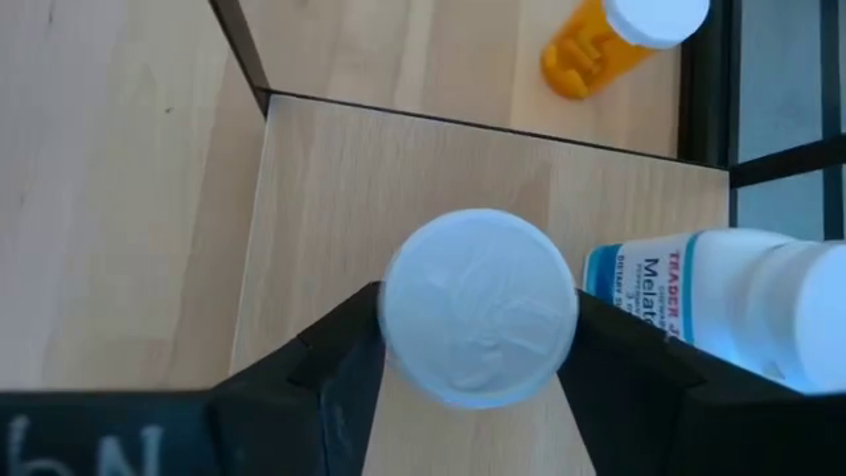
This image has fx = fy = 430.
<question>If this photo were printed on thin paper and viewed through the back against a light, would the white labelled bottle seen at column 715, row 298 appear to the left or right of the white cap seen at column 479, row 324?</question>
<answer>left</answer>
<question>If this photo were mirrored left-to-right, would the white labelled bottle seen at column 715, row 298 then appear to the right of the white cap seen at column 479, row 324?</question>
<answer>no</answer>
